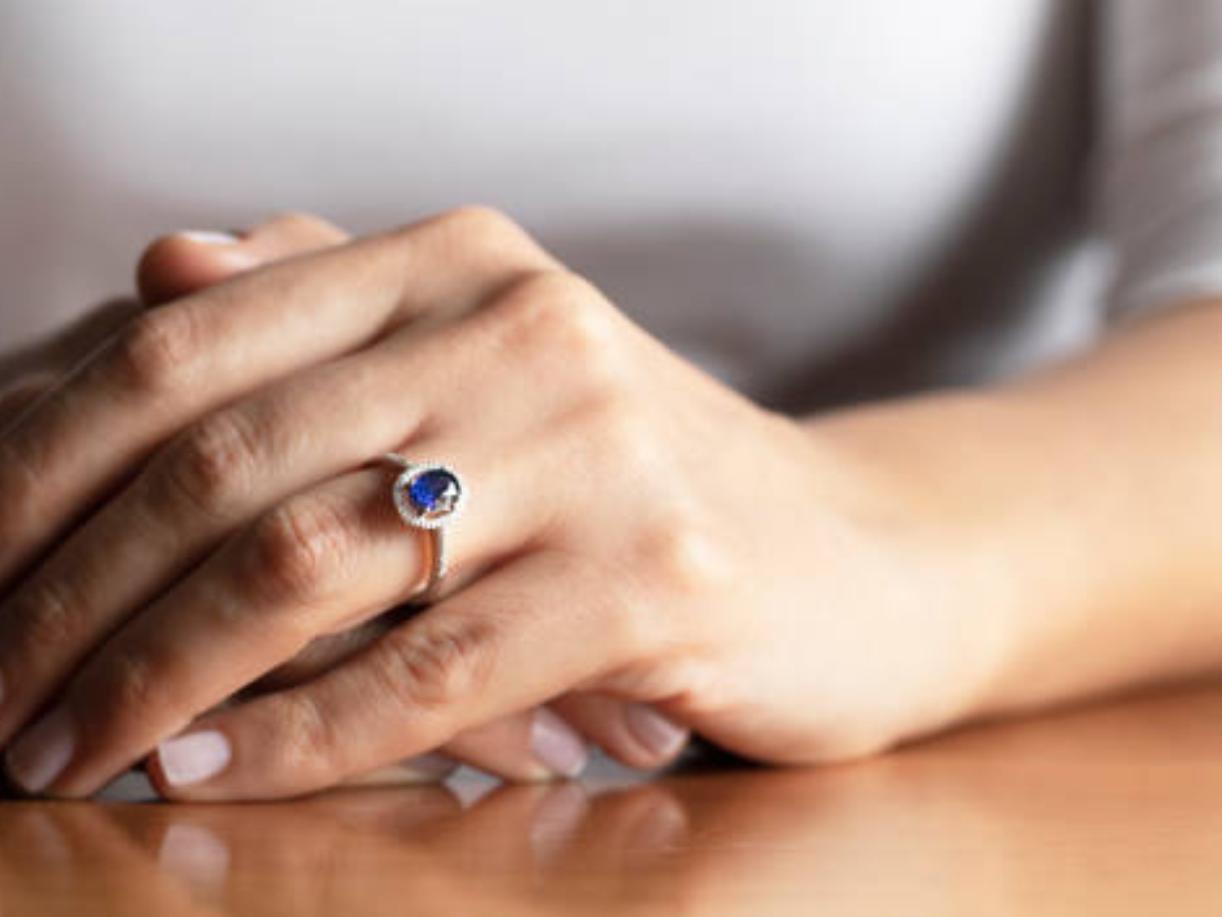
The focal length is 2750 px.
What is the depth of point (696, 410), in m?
0.451
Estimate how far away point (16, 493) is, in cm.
42.0
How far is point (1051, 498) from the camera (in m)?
0.506
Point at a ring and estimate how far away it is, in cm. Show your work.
Location: (428, 509)
Edges: (420, 465), (433, 597)
Apparent span = √((433 - 420)² + (597 - 465)²) = 133 px
Actual span ≈ 2.0 cm
Distance = focal length × actual span / apparent span = 2750 × 2.0 / 133 = 41.4 cm
